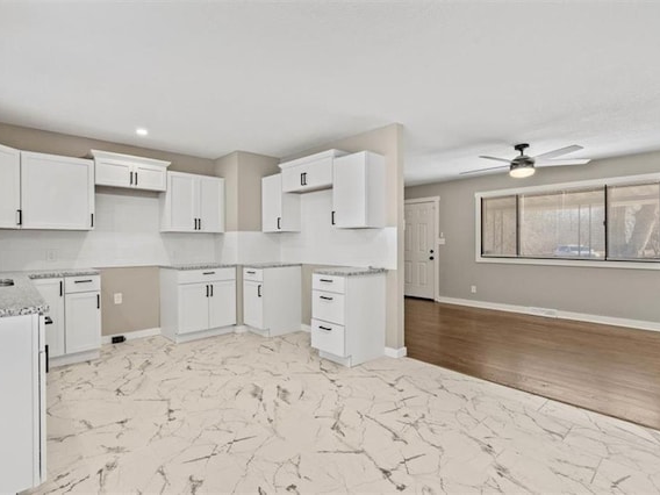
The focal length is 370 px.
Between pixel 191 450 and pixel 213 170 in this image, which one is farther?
pixel 213 170

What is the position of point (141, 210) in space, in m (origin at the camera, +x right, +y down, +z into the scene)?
(-2.42, -0.47, 4.59)

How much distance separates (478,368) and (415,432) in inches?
58.2

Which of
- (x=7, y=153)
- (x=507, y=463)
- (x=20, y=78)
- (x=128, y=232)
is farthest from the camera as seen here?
(x=128, y=232)

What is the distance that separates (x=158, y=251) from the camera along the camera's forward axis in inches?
187

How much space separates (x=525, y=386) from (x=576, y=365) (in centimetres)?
91

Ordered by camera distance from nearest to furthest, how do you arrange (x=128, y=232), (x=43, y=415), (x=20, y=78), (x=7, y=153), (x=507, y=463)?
(x=43, y=415) → (x=507, y=463) → (x=20, y=78) → (x=7, y=153) → (x=128, y=232)

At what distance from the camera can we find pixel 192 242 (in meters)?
5.05

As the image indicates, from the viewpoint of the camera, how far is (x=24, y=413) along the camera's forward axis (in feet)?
5.34

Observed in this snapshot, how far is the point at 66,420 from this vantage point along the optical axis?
2.41 m

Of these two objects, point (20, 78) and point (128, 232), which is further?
point (128, 232)

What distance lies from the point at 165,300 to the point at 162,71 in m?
2.90

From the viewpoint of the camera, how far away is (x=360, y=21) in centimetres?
206

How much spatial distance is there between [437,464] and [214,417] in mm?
1453

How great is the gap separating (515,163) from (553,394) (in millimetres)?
2707

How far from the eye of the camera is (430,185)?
24.8 feet

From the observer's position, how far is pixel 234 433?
227cm

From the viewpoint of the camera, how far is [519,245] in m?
6.25

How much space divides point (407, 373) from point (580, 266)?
3.84 m

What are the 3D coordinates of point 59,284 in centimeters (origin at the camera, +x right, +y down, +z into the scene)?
(-264, 36, 349)

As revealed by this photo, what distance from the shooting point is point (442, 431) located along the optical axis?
234cm

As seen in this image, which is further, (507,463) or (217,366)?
(217,366)

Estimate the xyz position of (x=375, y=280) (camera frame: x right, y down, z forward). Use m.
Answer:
(0.47, 0.34, 3.80)
